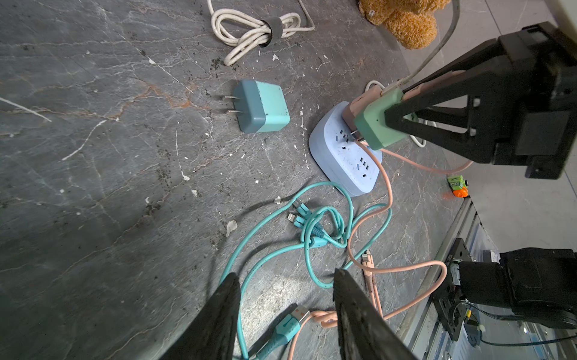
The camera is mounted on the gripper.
forward reach from the gripper tips to the green adapter located at (379, 135) (cm): 12.7
the green adapter located at (379, 135) sideways correction (cm; count right as positive): 8.9
